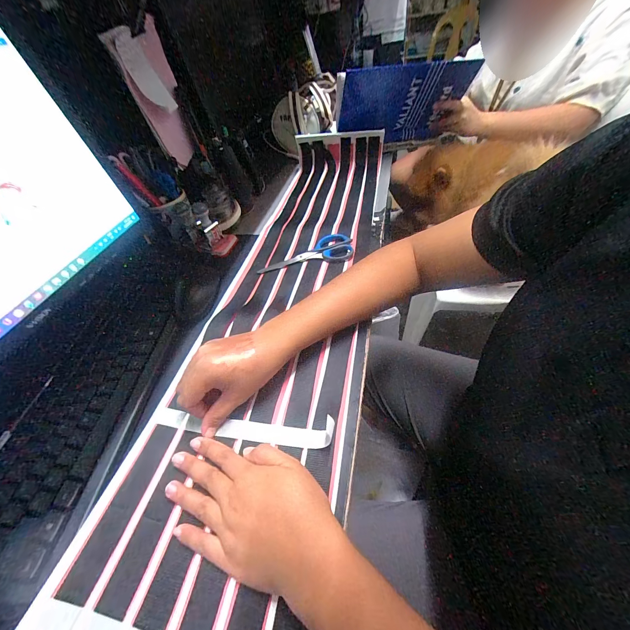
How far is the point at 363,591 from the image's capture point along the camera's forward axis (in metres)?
0.181

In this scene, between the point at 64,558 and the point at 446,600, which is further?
the point at 446,600

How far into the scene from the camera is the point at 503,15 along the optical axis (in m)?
0.678

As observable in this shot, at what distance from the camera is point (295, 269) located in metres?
0.476

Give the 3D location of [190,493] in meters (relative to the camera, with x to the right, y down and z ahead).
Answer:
(-0.113, 0.163, 0.258)

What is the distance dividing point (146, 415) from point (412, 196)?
74.5 cm

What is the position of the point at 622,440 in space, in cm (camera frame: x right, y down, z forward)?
(31.9, 13.1, 29.4)

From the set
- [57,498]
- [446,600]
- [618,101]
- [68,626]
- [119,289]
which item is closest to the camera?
[68,626]

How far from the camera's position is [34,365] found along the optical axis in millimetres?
330

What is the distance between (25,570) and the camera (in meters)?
0.229

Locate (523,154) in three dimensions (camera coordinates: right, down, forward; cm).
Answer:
(44.3, -34.2, 60.4)

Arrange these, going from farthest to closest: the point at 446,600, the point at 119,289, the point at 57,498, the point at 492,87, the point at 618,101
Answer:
the point at 492,87 > the point at 618,101 > the point at 119,289 > the point at 446,600 > the point at 57,498

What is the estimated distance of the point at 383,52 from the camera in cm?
126.7

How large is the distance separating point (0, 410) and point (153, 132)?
1.418 ft

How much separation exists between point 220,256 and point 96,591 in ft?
1.455

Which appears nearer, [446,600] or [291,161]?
[446,600]

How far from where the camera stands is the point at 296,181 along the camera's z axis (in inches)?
27.91

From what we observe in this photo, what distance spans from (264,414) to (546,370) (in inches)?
13.71

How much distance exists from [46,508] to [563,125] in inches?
43.07

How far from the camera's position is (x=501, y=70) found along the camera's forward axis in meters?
0.777

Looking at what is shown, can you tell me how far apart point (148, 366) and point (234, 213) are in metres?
0.336

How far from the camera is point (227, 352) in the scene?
0.936ft

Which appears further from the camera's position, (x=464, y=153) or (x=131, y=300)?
(x=464, y=153)
